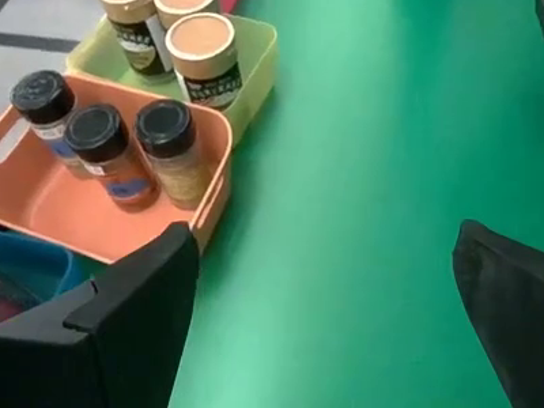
(1) I want to add a text label beside the tan-topped cylinder at (200,40) on its side facing the gripper. Should it go to the left or right of the tan-topped cylinder at (200,40)?
Solution: Right
(2) Swinging the camera left or right: which one points it more at the orange tray at (18,189)?
Solution: Left
